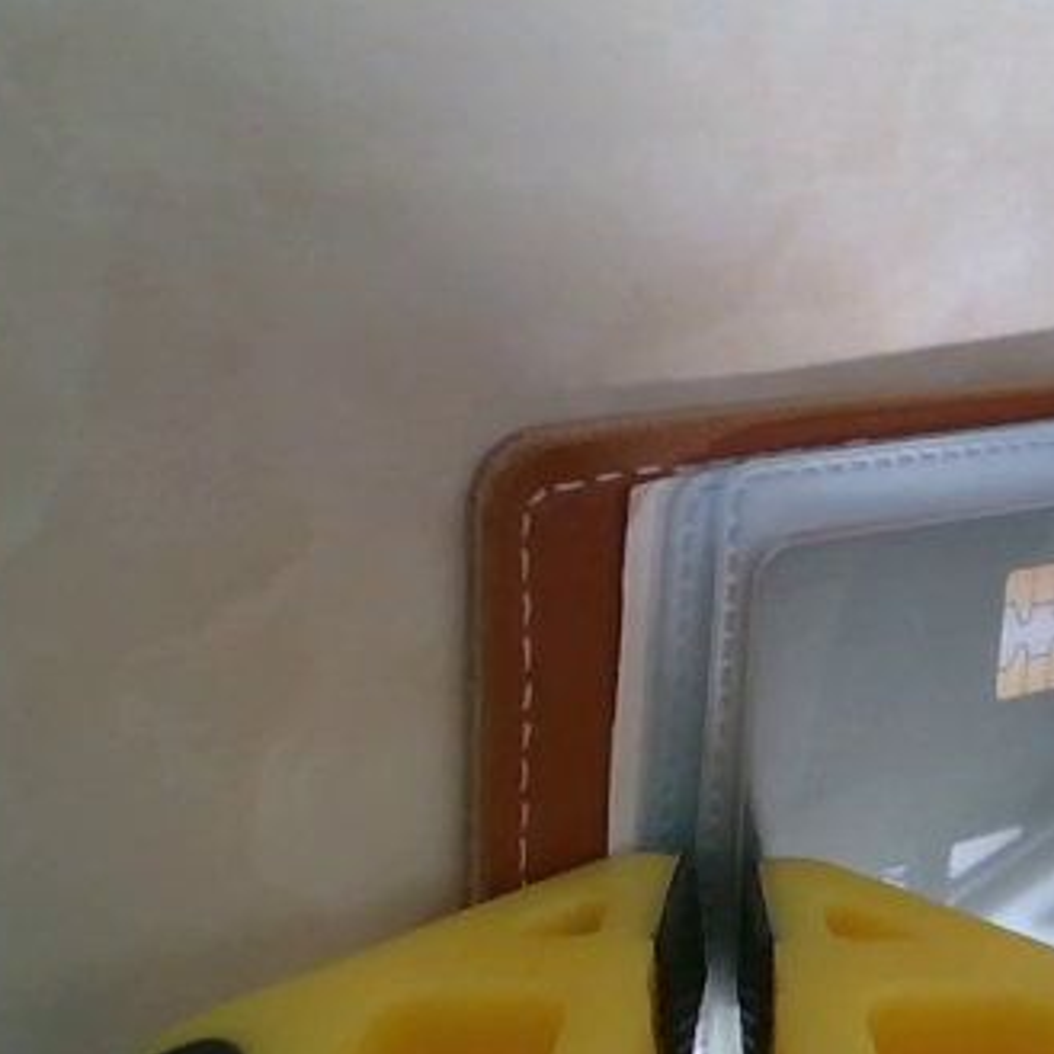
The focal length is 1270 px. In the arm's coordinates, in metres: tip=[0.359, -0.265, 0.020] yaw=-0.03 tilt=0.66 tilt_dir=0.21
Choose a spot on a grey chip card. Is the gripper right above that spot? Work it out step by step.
Grey chip card: pixel (981, 703)
Going straight down, the gripper lands at: (713, 915)
Gap right in the picture ≈ 0.024 m
Gap up in the picture ≈ 0.012 m
Picture right, in the arm's axes = (cos(yaw), sin(yaw)) = (cos(-0.03), sin(-0.03)) = (1.000, -0.030)
Picture up, in the arm's axes = (-sin(yaw), cos(yaw)) = (0.030, 1.000)
Move = gap right · picture right + gap up · picture up = 0.024 · (1.000, -0.030) + 0.012 · (0.030, 1.000) = (0.024, 0.011) m
New position = tip + move = (0.359, -0.265) + (0.024, 0.011) = (0.383, -0.254) m
Length of the move = √(0.024² + 0.011²) = 0.026 m
Lined up (within 0.02 m)? 0.026 ≥ 0.02, so no
